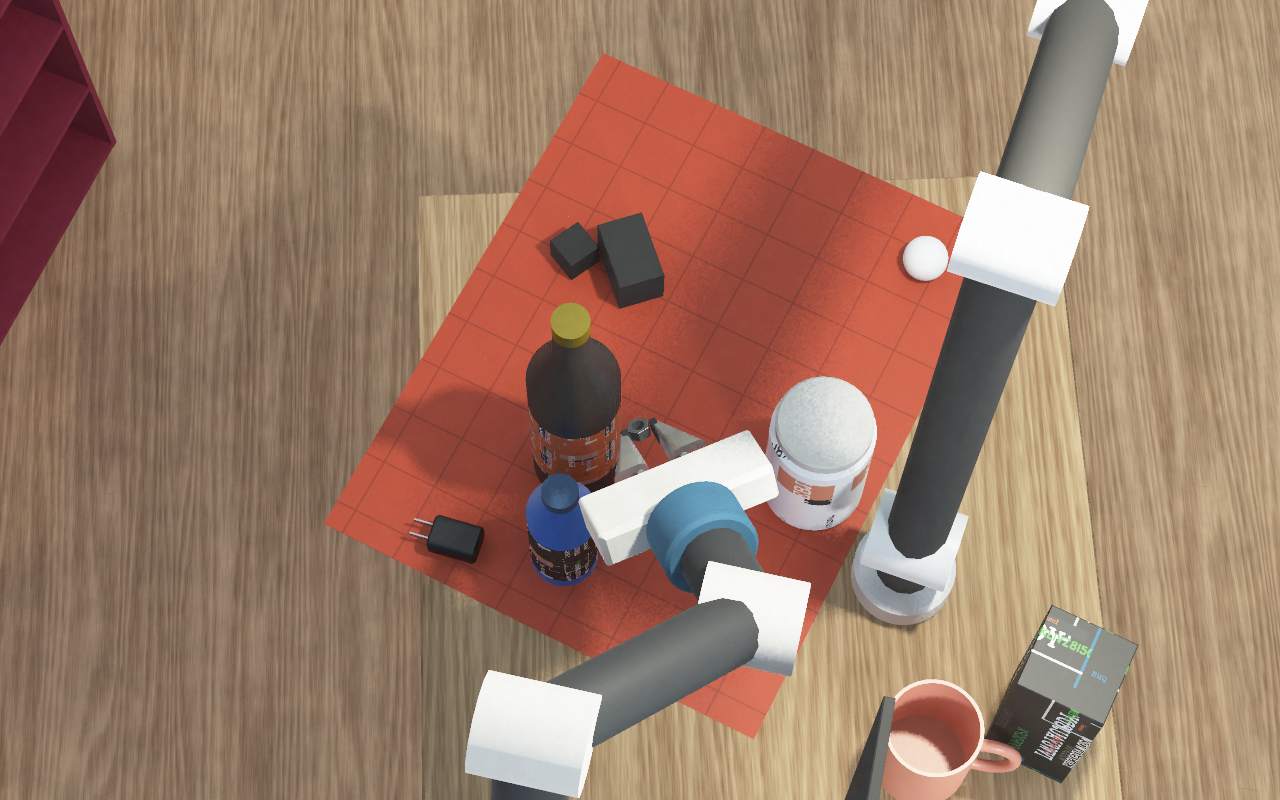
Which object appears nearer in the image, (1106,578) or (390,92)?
(1106,578)

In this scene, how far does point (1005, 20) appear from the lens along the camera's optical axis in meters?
3.296

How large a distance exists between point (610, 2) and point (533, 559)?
4.554 ft

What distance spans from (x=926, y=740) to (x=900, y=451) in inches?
10.10

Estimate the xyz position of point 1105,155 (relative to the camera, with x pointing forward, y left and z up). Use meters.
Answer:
(3.223, -0.604, 0.317)

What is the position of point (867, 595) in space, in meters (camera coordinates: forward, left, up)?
(2.069, -0.190, -0.163)

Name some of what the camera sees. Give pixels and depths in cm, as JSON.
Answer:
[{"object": "block", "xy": [574, 250], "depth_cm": 218.5}, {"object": "box", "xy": [630, 260], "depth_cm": 216.5}]

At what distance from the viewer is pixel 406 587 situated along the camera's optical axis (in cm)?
300.2

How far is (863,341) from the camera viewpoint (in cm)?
218.8

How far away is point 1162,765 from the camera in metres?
2.927

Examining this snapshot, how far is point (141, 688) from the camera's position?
2.954 m

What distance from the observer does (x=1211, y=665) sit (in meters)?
2.972

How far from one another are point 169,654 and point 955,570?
122.6 centimetres

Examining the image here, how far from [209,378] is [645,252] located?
1.084 meters

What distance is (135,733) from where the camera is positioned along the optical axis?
293.3 cm

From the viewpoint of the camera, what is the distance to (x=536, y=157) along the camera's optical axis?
3.217 m

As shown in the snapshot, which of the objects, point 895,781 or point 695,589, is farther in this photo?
point 895,781
